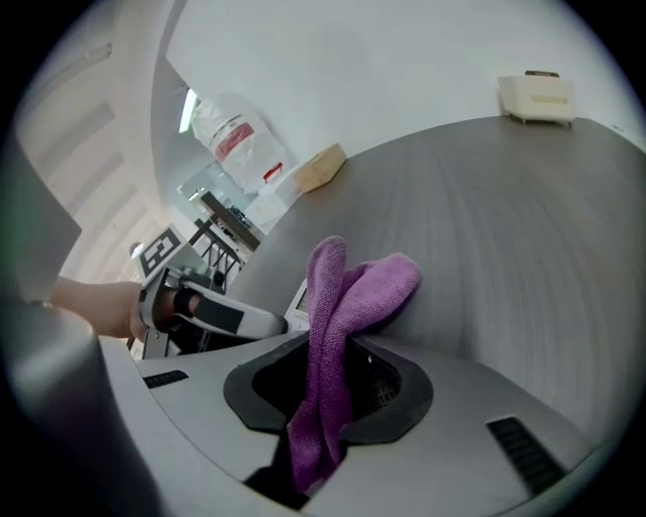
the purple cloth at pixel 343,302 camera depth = 9 centimeters
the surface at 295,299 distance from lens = 19 centimeters
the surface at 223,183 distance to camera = 339 centimeters
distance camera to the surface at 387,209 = 21 centimeters
